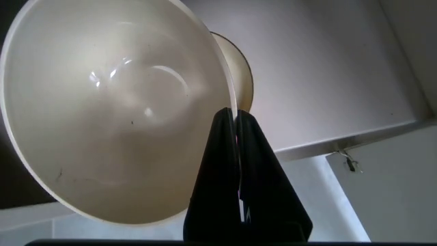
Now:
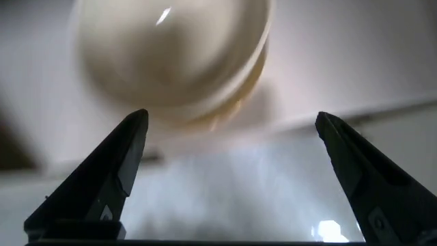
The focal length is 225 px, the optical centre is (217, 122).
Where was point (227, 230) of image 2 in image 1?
out of view
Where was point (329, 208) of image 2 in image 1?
[325, 231]
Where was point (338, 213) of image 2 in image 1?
[334, 235]
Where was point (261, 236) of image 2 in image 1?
out of view
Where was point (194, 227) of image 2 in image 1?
out of view
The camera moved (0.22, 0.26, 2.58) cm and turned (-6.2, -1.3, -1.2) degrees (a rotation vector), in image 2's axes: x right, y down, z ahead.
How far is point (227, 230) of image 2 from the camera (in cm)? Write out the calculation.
In image 1: out of view, so can't triangulate
Estimated depth ≈ 58.1 cm
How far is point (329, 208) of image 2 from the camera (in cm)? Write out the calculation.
In image 1: (325, 231)
Lens distortion: small
Corrected for the turn = (325, 231) rotated by (6.2, 1.3, 1.2) degrees = (324, 205)
Parallax in x = 324 - 329 = -5 px, too small to triangulate
Estimated depth ≈ 53.0 cm
